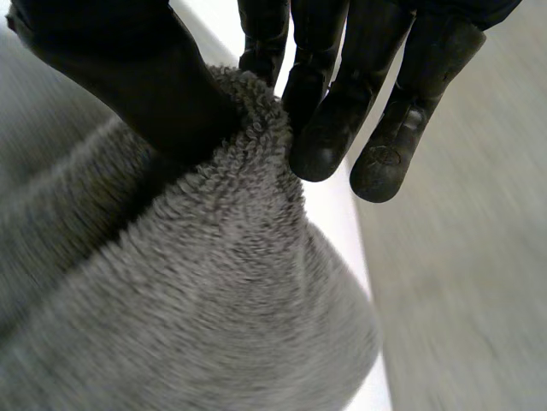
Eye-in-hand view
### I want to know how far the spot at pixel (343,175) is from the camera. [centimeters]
70.1 centimetres

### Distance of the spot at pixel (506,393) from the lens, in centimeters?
46.9 centimetres

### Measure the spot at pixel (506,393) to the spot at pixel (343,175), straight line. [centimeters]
43.8 centimetres

